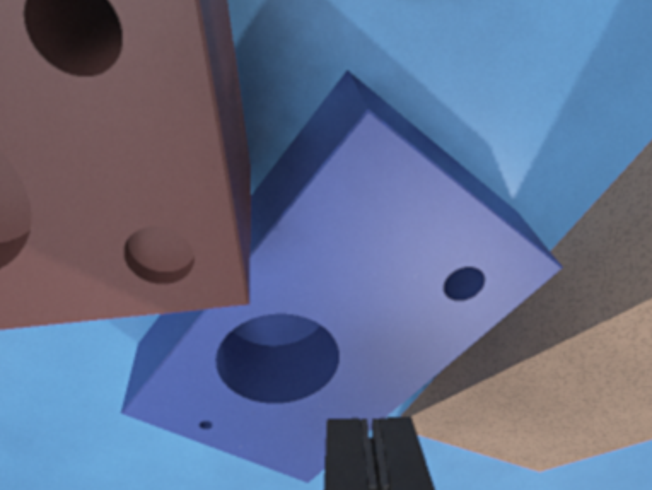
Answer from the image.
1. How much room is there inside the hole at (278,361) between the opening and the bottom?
25 millimeters
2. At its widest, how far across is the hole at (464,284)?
11 millimeters
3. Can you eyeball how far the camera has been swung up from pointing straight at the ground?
32°
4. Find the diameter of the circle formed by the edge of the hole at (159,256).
11 millimeters
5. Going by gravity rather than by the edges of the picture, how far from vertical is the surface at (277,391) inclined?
0°
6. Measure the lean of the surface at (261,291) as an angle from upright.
90°
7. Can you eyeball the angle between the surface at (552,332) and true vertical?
0°
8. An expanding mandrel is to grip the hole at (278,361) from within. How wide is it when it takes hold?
33 millimeters
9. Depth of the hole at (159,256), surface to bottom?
4 millimeters
